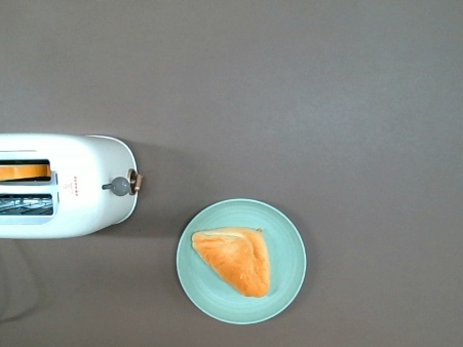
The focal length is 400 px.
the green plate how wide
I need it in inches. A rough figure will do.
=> Roughly 8 inches.
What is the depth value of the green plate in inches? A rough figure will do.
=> Roughly 25 inches.
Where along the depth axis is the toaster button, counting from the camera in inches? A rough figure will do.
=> Roughly 19 inches.
